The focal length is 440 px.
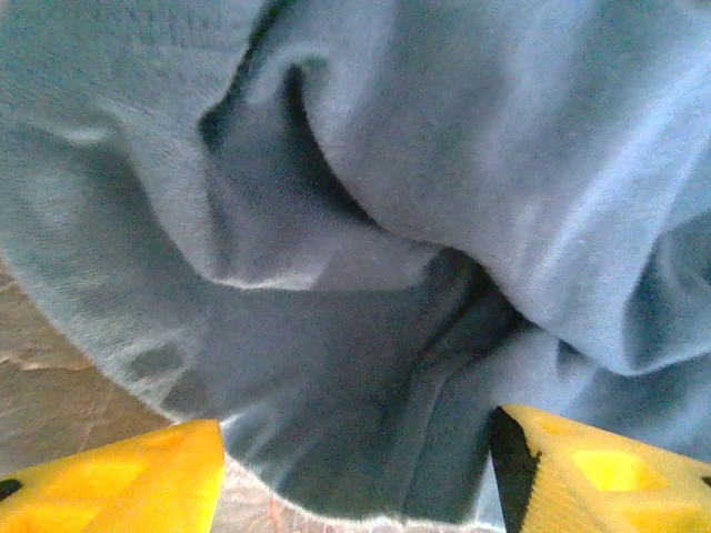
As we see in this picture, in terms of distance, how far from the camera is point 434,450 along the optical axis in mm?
90

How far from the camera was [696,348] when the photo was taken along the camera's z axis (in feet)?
0.368

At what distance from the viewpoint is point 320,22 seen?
6.5cm

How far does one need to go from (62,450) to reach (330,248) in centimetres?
6.7

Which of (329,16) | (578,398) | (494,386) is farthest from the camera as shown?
(578,398)

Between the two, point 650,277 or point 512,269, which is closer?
point 512,269

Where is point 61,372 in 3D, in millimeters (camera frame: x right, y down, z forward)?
(-55, 20, 82)

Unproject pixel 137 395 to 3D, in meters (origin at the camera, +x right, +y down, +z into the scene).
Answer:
(-0.044, 0.026, 0.089)

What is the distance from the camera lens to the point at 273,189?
7.8cm

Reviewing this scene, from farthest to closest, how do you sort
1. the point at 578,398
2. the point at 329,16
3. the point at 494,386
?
the point at 578,398, the point at 494,386, the point at 329,16

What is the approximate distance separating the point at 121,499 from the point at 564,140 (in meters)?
0.087

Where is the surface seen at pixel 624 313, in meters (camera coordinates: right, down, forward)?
(0.069, 0.012, 0.108)

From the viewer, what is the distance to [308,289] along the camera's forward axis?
92mm

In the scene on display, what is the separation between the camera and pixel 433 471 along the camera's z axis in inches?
3.49

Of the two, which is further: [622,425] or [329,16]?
[622,425]

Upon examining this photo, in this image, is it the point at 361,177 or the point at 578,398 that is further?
the point at 578,398

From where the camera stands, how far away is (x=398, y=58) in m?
0.067

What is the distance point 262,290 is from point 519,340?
59 mm

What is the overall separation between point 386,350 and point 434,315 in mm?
14

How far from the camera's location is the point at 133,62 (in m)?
0.066

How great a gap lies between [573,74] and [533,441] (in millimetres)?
60

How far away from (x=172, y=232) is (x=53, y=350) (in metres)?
0.032

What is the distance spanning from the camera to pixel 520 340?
10.1 centimetres
